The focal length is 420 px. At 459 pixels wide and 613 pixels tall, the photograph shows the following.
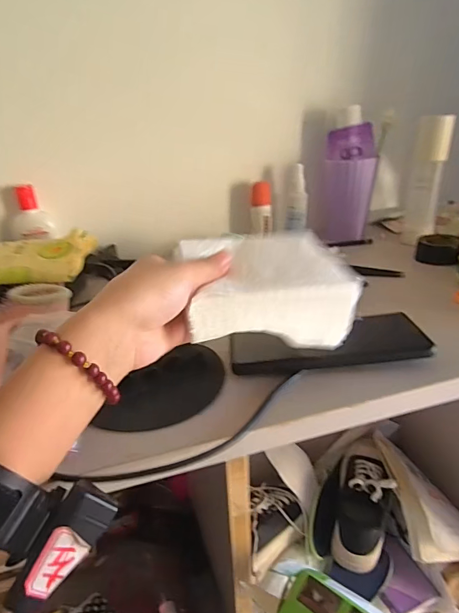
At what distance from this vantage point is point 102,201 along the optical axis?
0.667 m

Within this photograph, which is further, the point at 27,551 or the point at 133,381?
the point at 133,381

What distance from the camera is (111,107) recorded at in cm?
64.4

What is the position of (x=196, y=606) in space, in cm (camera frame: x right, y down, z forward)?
(-4.3, 38.0, 48.4)

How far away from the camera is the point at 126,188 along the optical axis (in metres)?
0.673

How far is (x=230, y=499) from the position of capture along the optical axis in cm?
32.9

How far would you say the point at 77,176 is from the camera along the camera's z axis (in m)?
0.653

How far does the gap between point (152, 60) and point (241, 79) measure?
0.416 ft

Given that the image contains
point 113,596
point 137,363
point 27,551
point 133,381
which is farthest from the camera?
point 113,596

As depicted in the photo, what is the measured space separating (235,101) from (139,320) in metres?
0.518

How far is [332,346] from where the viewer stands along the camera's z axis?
0.318 meters

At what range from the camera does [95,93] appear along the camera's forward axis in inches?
25.04

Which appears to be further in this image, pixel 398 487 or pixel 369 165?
pixel 398 487

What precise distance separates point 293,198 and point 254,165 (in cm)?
8.2

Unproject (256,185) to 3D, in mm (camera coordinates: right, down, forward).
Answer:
(35, -170, 655)

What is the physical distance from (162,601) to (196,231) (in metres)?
0.532

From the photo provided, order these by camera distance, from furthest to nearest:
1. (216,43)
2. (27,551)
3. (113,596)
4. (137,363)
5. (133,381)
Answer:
1. (216,43)
2. (113,596)
3. (133,381)
4. (137,363)
5. (27,551)

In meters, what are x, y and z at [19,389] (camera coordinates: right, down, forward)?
(-0.109, 0.044, 0.209)

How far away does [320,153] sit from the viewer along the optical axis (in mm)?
688

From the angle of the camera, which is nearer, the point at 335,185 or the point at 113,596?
the point at 113,596

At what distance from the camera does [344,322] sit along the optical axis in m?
0.307

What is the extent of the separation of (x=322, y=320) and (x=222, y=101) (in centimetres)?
47.6

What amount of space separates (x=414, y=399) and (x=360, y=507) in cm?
51.7
